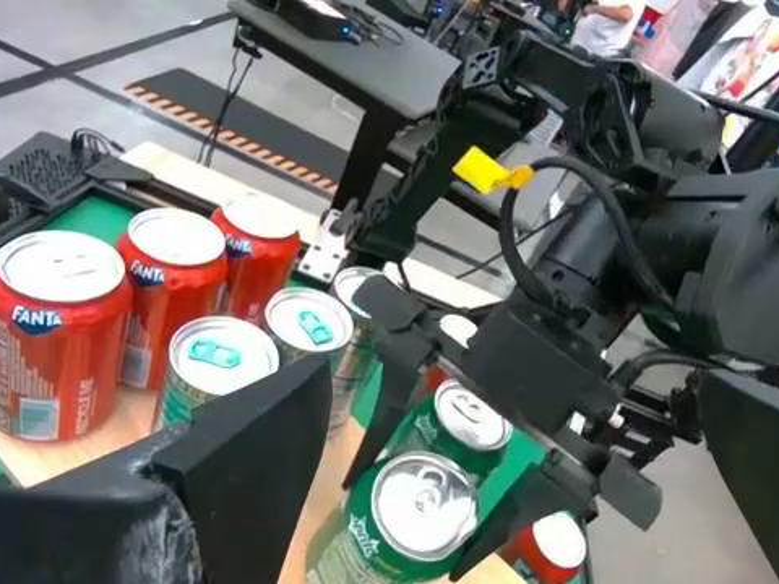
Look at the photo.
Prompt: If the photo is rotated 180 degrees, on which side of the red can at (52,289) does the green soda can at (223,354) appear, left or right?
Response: left

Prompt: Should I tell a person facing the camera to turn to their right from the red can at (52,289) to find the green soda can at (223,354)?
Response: no

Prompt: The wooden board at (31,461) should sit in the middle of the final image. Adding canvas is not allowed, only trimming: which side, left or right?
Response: right

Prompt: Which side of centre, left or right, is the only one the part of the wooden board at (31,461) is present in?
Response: left

